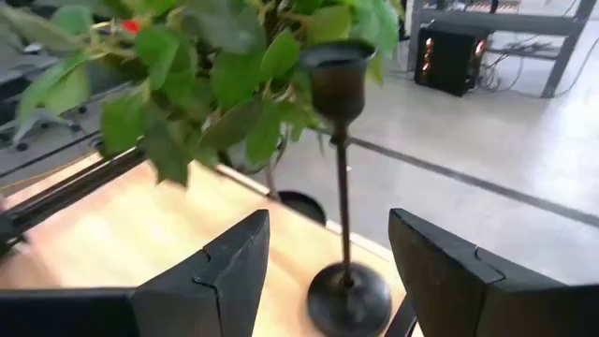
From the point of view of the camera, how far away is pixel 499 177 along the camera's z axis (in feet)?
5.69

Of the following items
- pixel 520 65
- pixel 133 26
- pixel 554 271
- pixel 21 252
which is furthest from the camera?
pixel 520 65

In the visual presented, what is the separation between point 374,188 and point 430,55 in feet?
4.77

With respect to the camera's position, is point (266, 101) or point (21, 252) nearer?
point (266, 101)

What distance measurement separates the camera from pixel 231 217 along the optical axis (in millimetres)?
338

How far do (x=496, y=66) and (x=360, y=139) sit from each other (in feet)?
4.85

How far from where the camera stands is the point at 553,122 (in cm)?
210.0

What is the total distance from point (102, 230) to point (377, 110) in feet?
7.64

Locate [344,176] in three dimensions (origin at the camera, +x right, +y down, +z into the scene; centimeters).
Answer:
(2.1, 0.4, 16.3)

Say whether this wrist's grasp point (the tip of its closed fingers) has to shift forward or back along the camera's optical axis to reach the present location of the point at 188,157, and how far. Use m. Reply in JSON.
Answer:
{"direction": "forward", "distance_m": 0.056}

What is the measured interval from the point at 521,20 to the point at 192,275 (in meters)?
2.90

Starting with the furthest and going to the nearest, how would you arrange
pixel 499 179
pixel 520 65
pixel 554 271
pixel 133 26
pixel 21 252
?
1. pixel 520 65
2. pixel 499 179
3. pixel 554 271
4. pixel 21 252
5. pixel 133 26

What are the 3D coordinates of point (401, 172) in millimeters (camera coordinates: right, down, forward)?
(585, 25, 1847)

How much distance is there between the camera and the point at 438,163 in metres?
1.88

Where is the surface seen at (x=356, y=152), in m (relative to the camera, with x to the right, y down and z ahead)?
(0.340, -0.111, 2.053)

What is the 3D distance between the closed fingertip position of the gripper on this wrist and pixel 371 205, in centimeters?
159.9

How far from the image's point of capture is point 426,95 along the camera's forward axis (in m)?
2.56

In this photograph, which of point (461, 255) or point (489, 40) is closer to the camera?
point (461, 255)

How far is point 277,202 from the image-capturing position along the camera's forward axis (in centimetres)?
35.1

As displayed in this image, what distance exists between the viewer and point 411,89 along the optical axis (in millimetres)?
2691

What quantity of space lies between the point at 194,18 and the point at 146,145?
0.07 m

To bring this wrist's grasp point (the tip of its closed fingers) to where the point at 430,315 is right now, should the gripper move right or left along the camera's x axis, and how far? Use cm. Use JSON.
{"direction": "right", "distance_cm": 2.2}

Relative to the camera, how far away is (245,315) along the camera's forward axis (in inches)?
3.07

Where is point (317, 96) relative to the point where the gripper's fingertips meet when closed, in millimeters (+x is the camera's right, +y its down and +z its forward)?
(-5, -51, 30)

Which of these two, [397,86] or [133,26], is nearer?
[133,26]

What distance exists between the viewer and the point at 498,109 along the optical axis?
2283 millimetres

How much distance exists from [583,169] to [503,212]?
25.22 inches
